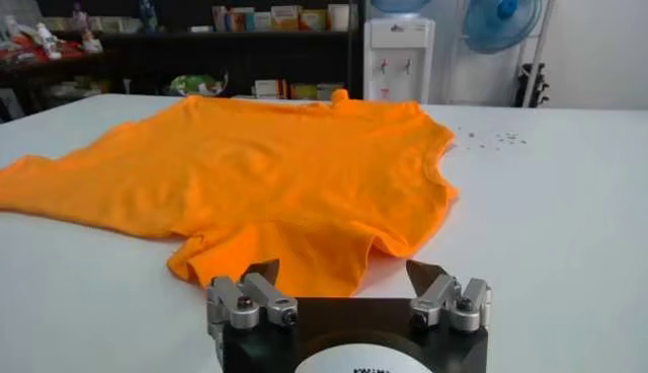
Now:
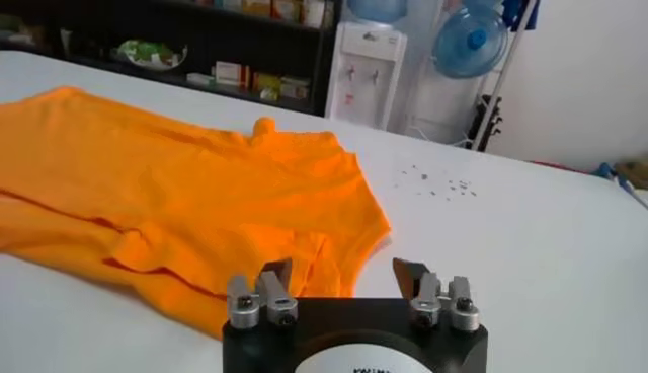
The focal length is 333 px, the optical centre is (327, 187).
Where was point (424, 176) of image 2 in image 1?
[471, 135]
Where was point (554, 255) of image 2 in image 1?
[615, 181]
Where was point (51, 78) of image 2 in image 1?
[134, 109]
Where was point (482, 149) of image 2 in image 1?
hidden
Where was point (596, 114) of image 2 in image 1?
out of view
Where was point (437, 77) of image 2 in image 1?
[471, 55]
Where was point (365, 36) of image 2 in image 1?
[392, 29]
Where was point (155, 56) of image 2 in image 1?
[201, 86]
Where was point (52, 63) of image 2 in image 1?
[131, 98]
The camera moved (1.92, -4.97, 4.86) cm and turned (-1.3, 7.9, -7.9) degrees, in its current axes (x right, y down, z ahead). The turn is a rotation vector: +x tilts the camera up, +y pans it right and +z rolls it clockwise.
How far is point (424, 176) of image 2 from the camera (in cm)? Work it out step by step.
In image 1: (471, 135)
Lens distortion: small
Corrected for the turn = (471, 135) rotated by (1.3, -7.9, 7.9) degrees = (426, 146)
Disparity in y = 146 - 176 = -30 px
Pixels from centre = 146 - 187 = -41 px
Depth = (focal length * move down - pixels from centre * move ahead) / disparity = (333 * (-4.97) - (-41) * 4.86) / (-30) = (-1655.01 - (-199.26)) / (-30) = -1455.75 / (-30) = 48.5 cm
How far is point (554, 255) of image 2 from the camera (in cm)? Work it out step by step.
In image 1: (615, 181)
Lens distortion: small
Corrected for the turn = (615, 181) rotated by (1.3, -7.9, 7.9) degrees = (542, 207)
Disparity in y = 207 - 255 = -48 px
Pixels from centre = 207 - 187 = 20 px
Depth = (focal length * move down - pixels from centre * move ahead) / disparity = (333 * (-4.97) - 20 * 4.86) / (-48) = (-1655.01 - 97.2) / (-48) = -1752.21 / (-48) = 36.5 cm
